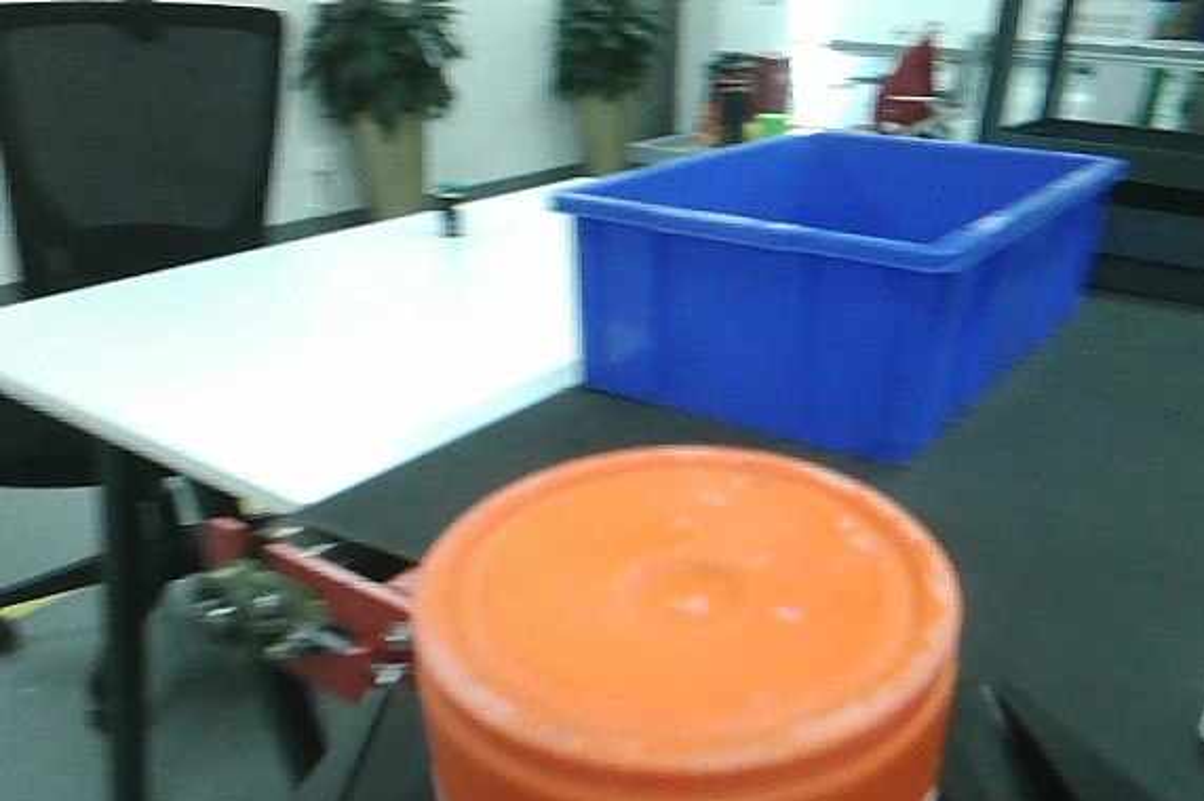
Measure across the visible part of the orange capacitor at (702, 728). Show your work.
Real span ~ 3.9 cm
Edge pixels: (426, 728), (945, 728)
Apparent span = 945 - 426 = 519 px
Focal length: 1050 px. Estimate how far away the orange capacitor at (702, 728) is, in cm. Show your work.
Depth = focal length * real span / apparent span = 1050 * 3.9 / 519 = 7.9 cm
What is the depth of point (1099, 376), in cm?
99.1
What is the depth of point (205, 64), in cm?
156.5
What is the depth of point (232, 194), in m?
1.64
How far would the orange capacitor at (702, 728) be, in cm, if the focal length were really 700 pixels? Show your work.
Depth = focal length * real span / apparent span = 700 * 3.9 / 519 = 5.3 cm
